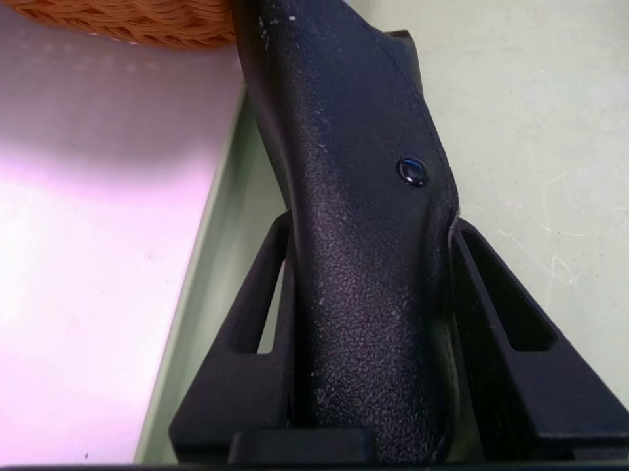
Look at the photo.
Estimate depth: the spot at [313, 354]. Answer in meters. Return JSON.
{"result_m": 0.091}
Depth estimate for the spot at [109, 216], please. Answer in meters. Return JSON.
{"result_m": 0.180}
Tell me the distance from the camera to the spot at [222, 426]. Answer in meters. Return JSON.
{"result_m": 0.069}
